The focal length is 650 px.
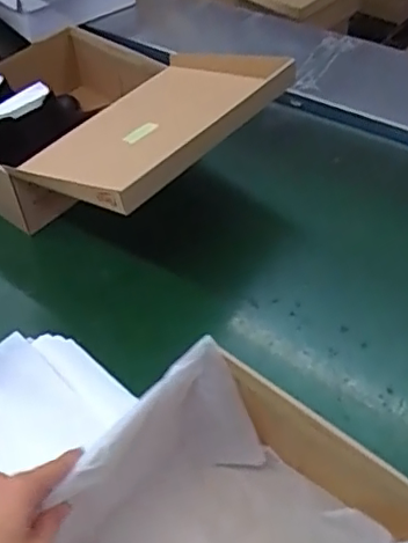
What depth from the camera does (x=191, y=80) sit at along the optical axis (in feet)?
3.121

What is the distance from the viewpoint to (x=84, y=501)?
60.7cm

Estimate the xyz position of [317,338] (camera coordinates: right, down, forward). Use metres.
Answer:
(0.146, 0.087, 0.852)

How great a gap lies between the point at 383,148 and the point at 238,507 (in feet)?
2.111

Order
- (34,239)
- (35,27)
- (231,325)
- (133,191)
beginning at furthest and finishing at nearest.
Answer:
1. (35,27)
2. (34,239)
3. (231,325)
4. (133,191)

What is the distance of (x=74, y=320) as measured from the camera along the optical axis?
0.894 m

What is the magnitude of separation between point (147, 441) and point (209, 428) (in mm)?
67

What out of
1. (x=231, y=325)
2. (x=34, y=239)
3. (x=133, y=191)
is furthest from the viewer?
(x=34, y=239)

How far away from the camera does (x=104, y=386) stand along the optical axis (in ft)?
2.634

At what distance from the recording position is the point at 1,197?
1019mm

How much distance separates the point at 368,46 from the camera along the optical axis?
125.0cm

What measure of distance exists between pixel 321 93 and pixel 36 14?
0.639 m

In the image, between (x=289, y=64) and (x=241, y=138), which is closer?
(x=289, y=64)

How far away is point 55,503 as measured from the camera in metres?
0.532

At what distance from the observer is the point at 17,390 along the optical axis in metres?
0.780

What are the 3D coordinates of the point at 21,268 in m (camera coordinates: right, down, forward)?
(-0.275, -0.005, 0.973)

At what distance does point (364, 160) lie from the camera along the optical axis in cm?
104.8

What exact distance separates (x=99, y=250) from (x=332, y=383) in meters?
0.386

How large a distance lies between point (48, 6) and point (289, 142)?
0.641m

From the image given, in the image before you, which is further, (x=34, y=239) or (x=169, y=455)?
(x=34, y=239)

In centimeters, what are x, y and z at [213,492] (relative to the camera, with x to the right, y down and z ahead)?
(0.9, 21.9, 65.6)

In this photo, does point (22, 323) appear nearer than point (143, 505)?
No

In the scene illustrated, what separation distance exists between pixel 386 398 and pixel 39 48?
0.825 metres
